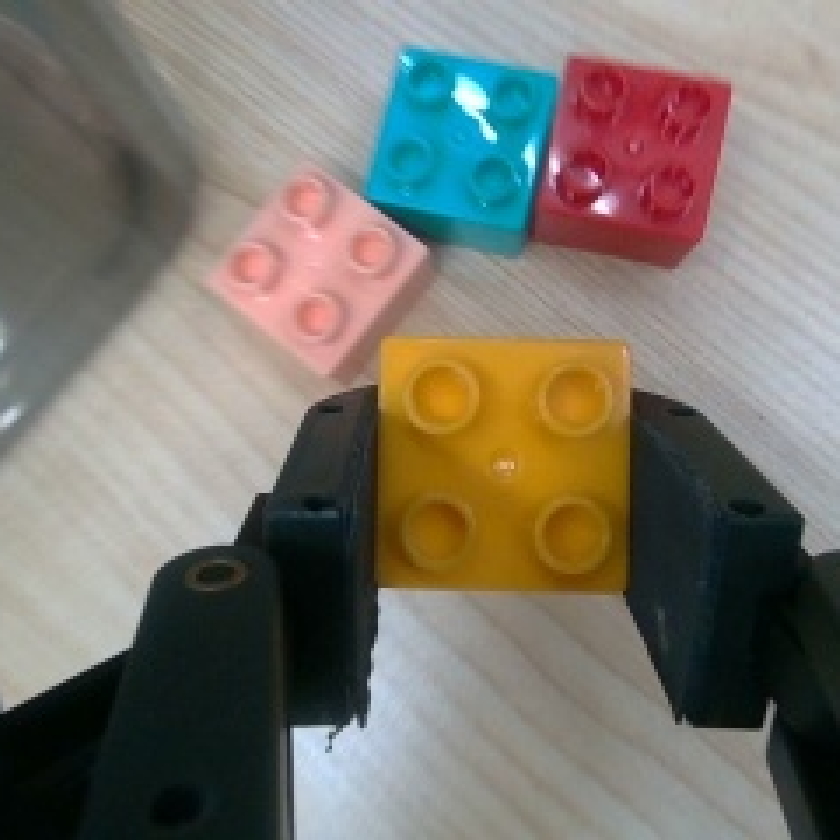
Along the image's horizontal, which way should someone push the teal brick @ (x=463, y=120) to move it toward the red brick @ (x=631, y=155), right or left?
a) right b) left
a) right
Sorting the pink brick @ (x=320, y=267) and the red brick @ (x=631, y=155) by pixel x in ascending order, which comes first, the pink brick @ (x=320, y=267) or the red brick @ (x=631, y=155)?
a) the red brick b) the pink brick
b) the pink brick
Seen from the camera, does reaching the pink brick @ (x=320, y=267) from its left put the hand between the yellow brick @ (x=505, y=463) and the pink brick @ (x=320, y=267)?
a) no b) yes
a) no
